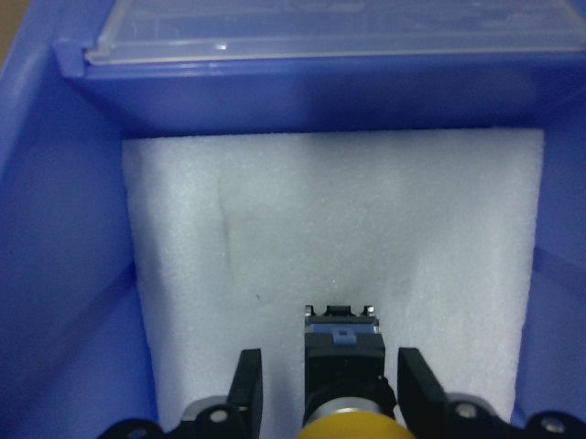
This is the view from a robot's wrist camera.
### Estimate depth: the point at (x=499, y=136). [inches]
6.9 inches

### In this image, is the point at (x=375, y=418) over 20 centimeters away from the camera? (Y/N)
N

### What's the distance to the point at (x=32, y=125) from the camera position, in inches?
4.5 inches

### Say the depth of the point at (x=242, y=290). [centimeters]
18.1 centimeters

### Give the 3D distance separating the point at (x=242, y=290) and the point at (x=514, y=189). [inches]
4.8 inches

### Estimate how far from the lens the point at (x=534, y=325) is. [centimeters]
18.6 centimeters

